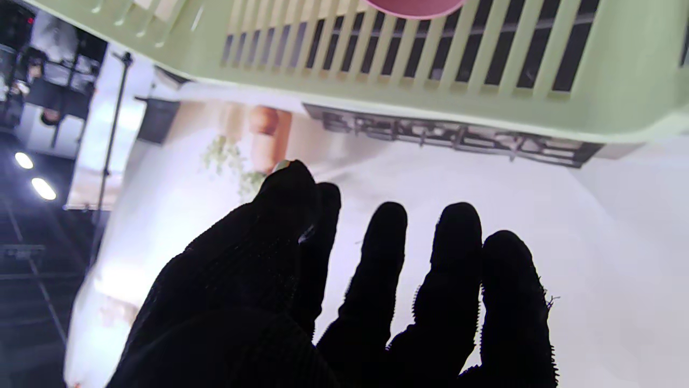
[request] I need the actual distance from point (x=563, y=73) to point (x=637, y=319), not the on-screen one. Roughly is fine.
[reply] about 29 cm
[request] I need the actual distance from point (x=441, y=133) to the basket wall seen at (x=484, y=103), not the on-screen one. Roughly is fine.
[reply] about 25 cm
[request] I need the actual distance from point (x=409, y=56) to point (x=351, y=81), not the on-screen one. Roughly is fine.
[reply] about 5 cm
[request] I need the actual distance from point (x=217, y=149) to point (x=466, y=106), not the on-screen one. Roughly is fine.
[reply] about 57 cm
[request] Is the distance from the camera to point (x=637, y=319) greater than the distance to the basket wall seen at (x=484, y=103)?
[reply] yes
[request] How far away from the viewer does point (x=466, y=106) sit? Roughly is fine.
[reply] about 21 cm
